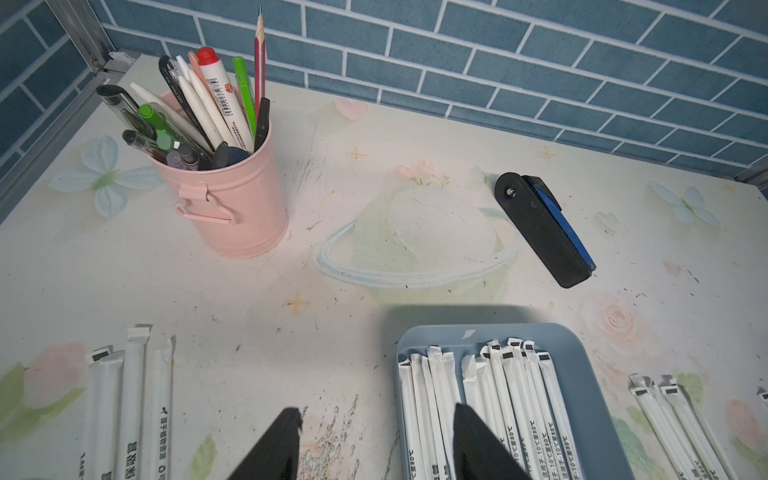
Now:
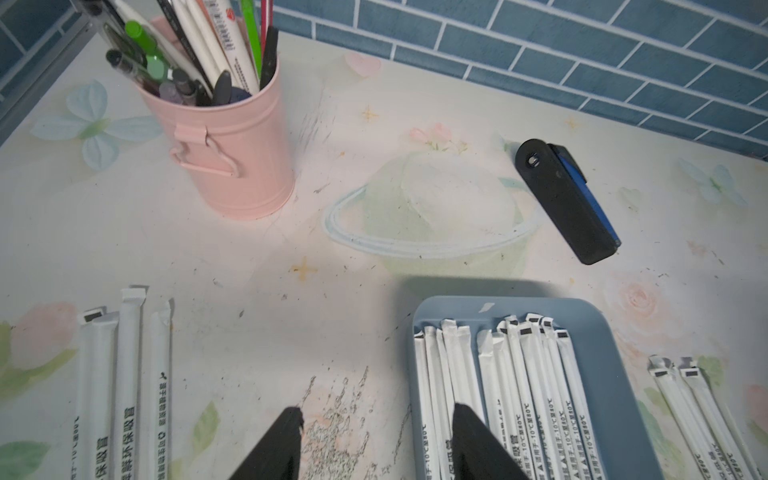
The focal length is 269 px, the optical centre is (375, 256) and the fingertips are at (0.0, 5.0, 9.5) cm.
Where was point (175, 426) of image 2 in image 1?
[174, 459]
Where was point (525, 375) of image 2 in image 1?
[508, 398]
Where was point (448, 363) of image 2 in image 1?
[434, 389]
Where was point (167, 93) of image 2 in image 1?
[173, 160]
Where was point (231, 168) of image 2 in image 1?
[229, 217]
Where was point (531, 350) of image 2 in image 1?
[513, 374]
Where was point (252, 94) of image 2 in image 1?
[247, 153]
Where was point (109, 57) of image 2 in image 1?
[125, 136]
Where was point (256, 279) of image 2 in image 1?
[252, 313]
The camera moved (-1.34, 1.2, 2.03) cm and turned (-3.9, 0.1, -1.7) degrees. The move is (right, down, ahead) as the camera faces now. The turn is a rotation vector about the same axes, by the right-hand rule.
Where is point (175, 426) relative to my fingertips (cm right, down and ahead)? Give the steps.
Same point in image 1: (174, 459)
Lens distortion: small
With the camera's turn undone = (174, 459) rotated by (3.9, -0.1, 1.7) degrees = (177, 426)
Parallax in x = 177 - 175 = 2 px, too small to triangulate
Estimated depth ≈ 19.3 cm
Right of the camera ≈ -14.3 cm
Down from the camera ≈ 11.4 cm
Offset = (right, down, depth) - fingertips = (-14.3, 11.4, 19.3) - (0.0, 5.0, 9.5) = (-14.3, 6.4, 9.8) cm
Between the fingers? no
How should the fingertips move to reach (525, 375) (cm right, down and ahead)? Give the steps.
Same point in image 1: (508, 398)
Lens distortion: small
With the camera's turn undone = (508, 398) rotated by (3.9, -0.1, 1.7) degrees = (499, 379)
Parallax in x = 499 - 525 = -26 px
Pixels from centre = 499 - 375 = 124 px
Depth = (focal length × move right - pixels from centre × move ahead) / parallax = (269 × (-1.34) - 124 × 2.03) / (-26) = (-360.46 - 251.72) / (-26) = -612.18 / (-26) = 23.5 cm
Right of the camera ≈ 13.1 cm
Down from the camera ≈ 9.7 cm
Offset = (right, down, depth) - fingertips = (13.1, 9.7, 23.5) - (0.0, 5.0, 9.5) = (13.1, 4.7, 14.0) cm
Between the fingers? no
